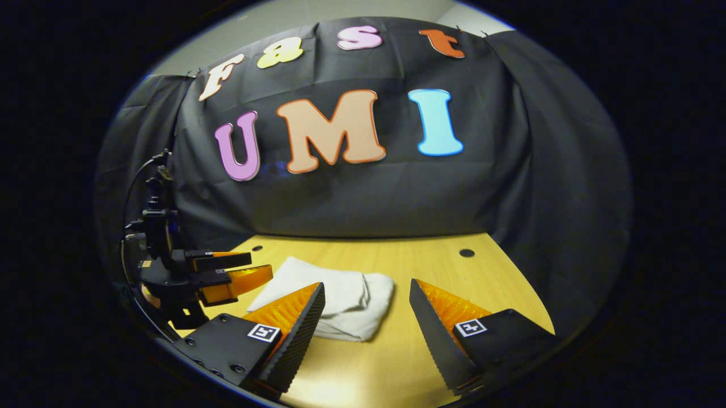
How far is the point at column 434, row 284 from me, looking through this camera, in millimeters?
The distance from the camera to the point at column 434, row 284 is 419 mm.
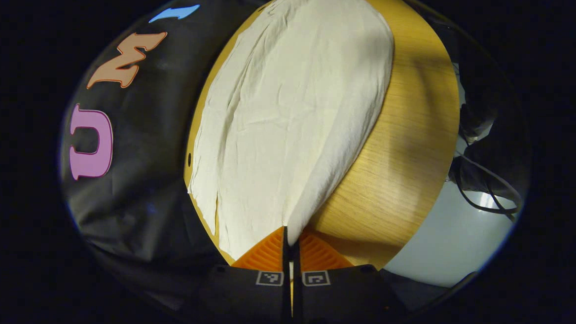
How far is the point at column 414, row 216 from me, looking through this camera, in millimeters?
The distance from the camera to the point at column 414, row 216 is 68 mm.
